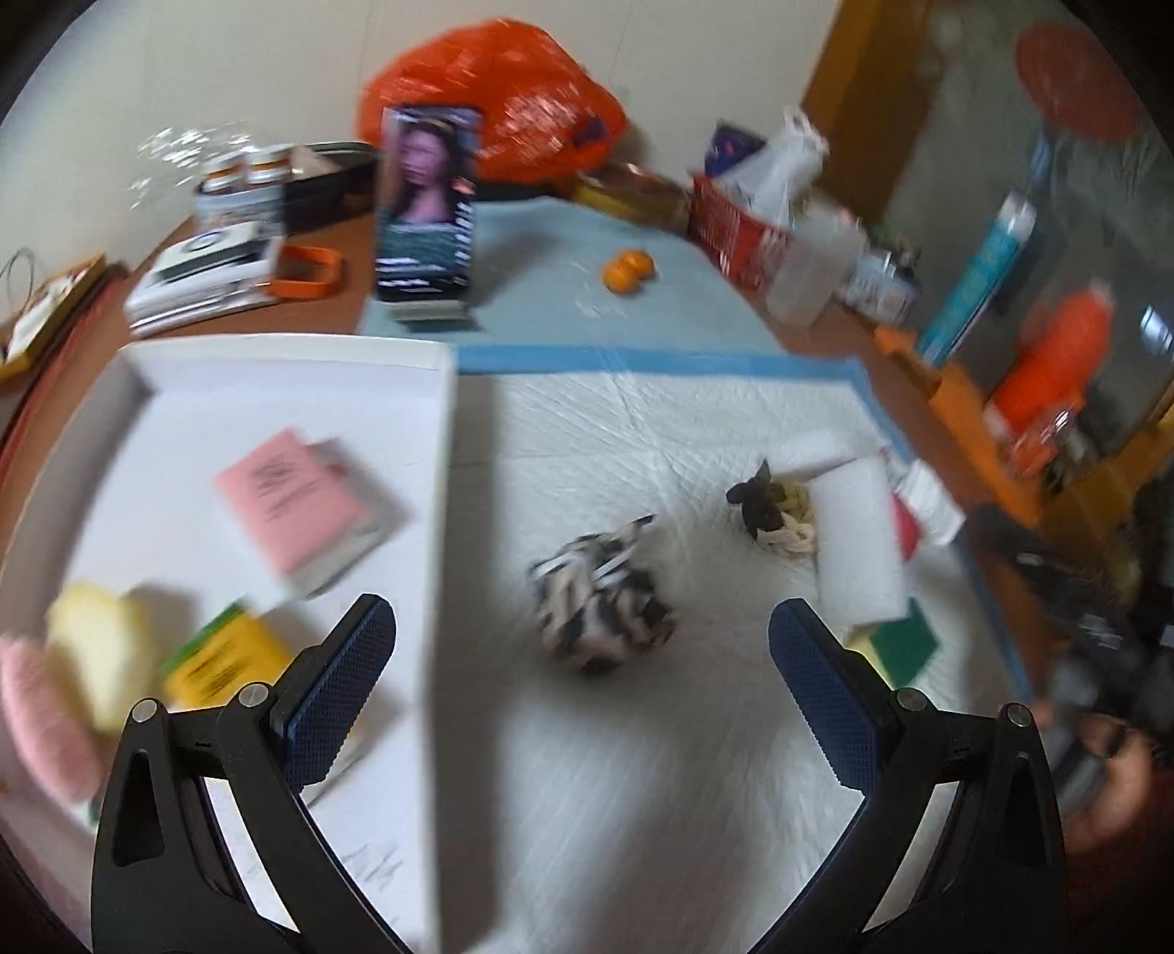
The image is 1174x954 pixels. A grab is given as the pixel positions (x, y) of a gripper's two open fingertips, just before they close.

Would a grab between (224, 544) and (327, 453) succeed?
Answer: Yes

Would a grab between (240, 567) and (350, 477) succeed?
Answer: Yes

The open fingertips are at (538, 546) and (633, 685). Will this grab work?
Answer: Yes

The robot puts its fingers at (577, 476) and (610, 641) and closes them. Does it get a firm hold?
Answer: No

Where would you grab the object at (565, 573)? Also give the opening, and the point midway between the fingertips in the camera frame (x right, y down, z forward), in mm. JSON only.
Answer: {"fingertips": [[581, 527], [627, 709]], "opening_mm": 89, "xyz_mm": [10, 58, 193]}

